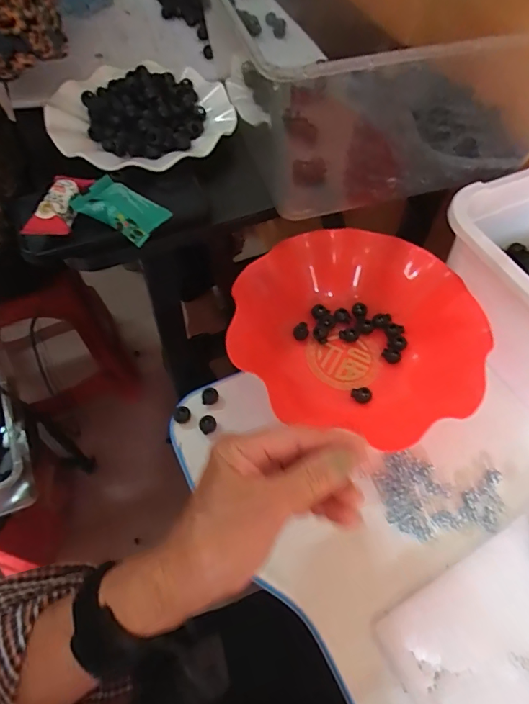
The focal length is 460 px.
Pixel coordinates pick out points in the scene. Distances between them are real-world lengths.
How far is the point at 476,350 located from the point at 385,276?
124mm

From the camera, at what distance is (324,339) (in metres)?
0.468

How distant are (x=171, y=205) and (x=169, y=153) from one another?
0.204 feet

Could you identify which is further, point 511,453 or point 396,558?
point 511,453

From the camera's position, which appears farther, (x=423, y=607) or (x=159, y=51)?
(x=159, y=51)

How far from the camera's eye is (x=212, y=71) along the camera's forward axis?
57.4 cm

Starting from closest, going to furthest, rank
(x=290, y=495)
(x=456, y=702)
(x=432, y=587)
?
(x=290, y=495) → (x=456, y=702) → (x=432, y=587)

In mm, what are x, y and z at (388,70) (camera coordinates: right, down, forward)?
(144, -326, 534)

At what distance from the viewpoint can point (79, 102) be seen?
1.642 feet

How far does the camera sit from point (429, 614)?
0.341 m

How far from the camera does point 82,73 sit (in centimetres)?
51.4

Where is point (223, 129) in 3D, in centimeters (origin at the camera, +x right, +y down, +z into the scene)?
(-4.1, -22.1, 45.8)

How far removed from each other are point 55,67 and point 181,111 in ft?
0.491

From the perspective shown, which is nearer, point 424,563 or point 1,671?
point 1,671

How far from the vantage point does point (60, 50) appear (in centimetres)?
48.6

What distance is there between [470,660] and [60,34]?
0.682 metres

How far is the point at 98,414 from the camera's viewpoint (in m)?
1.057

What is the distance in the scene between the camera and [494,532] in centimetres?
37.4

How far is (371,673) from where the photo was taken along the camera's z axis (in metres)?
0.324

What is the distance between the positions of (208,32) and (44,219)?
32.9 cm

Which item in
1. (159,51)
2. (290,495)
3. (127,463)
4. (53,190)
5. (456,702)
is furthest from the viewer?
(127,463)

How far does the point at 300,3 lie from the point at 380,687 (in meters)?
0.681

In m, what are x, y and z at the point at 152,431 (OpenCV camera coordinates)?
(-0.263, 0.187, 1.083)
